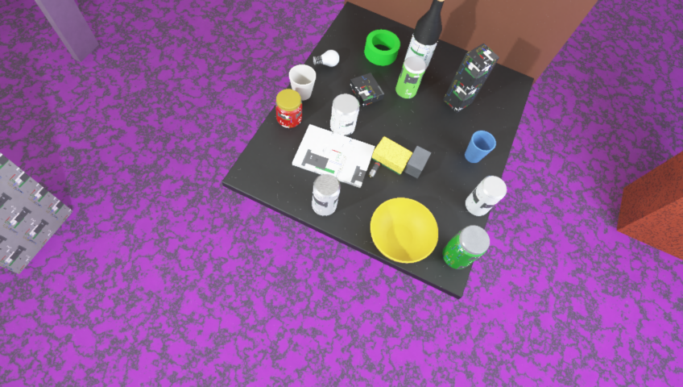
Prompt: Measure the can located at (325, 194) to the block located at (417, 162), straight line. Report lengths in m.
Response: Around 0.307 meters.

Prompt: what depth is point (315, 160) at
Report lengths in m.
Response: Around 1.167 meters.

Prompt: Give the depth of the cup located at (302, 77) relative to the camera. Report lengths in m.
Response: Around 1.257 meters.

Prompt: how much behind the can located at (325, 194) is the block located at (417, 162)
Report lengths in m.
Response: Around 0.154 meters.

